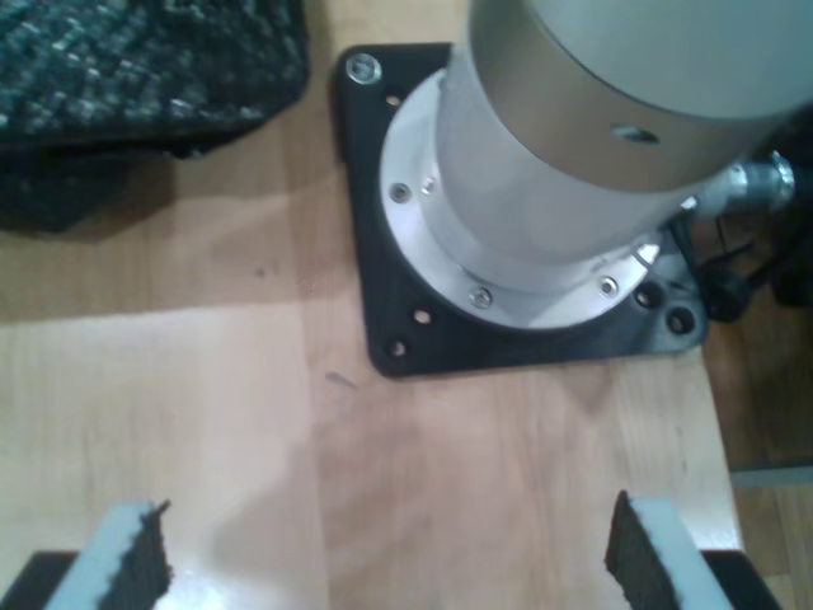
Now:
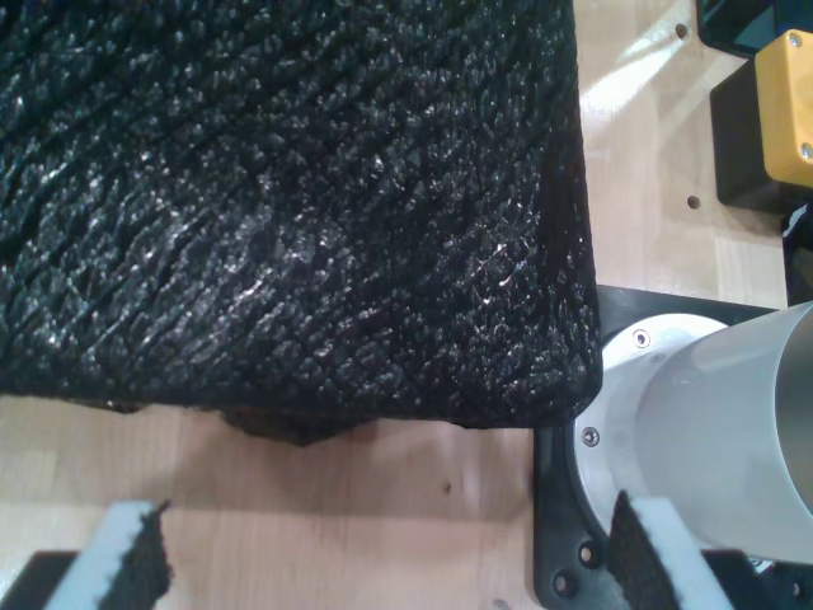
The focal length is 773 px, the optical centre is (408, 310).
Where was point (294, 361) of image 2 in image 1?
out of view
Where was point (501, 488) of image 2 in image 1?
[322, 266]
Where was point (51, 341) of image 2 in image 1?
out of view
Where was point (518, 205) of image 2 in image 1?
out of view
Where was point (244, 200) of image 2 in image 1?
out of view
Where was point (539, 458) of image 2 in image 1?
[357, 228]
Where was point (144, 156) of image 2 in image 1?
out of view
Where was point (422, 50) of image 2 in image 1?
out of view
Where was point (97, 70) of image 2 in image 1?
out of view
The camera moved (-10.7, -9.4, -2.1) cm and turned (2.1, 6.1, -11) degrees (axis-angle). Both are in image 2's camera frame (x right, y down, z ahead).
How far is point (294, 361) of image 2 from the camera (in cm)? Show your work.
Same point in image 1: out of view, so can't triangulate
Estimated depth ≈ 22.0 cm
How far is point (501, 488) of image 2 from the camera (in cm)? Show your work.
Same point in image 1: (322, 266)
Lens distortion: small
Corrected for the turn = (322, 266) rotated by (-2.1, -6.1, 11) degrees = (246, 270)
Parallax in x = 246 - 501 = -255 px
Pixels from centre = 246 - 408 = -162 px
Depth = (focal length · move right - pixels from centre · move ahead) / parallax = (773 · (-10.7) - (-162) · (-2.1)) / (-255) = (-8271.1 - 340.2) / (-255) = -8611.3 / (-255) = 33.8 cm
